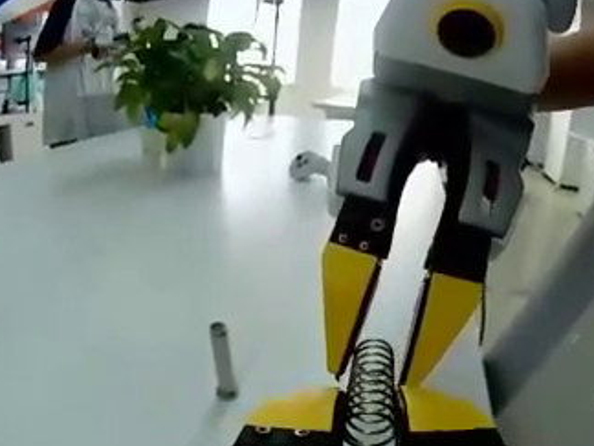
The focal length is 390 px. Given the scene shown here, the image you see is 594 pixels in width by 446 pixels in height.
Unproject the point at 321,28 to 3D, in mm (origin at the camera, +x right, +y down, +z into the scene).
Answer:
(235, -2558, 4684)

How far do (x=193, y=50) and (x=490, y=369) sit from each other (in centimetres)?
72.4

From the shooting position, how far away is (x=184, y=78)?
703 millimetres

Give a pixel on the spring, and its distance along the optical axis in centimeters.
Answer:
(373, 388), 11.4 centimeters

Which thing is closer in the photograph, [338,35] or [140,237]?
[140,237]

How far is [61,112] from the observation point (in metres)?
1.202

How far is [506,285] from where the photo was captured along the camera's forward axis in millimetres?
2027

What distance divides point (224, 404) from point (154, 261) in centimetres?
23.5

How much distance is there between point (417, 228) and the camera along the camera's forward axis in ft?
1.804

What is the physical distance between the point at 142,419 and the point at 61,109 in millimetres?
1350

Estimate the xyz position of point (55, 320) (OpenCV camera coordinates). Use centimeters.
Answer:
(-23.4, 9.1, 31.0)

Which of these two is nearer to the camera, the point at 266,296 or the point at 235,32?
the point at 266,296

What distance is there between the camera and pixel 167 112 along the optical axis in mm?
708

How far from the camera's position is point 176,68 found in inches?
27.45

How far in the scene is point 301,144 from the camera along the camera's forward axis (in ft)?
3.937

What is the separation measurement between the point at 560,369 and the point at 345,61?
5015mm

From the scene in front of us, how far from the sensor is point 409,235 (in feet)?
1.706

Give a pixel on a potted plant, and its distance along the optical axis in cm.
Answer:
[184, 76], 70.2 cm

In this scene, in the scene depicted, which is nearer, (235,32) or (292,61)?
(235,32)
